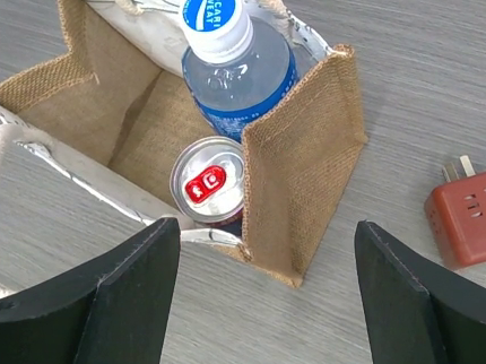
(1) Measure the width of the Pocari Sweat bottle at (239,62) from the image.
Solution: about 2.5 inches
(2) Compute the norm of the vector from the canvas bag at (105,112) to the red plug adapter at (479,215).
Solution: about 11.2 inches
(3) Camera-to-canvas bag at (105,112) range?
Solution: about 13.6 inches
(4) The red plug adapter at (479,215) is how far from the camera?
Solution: about 11.5 inches
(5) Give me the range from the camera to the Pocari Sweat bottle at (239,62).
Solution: about 8.3 inches
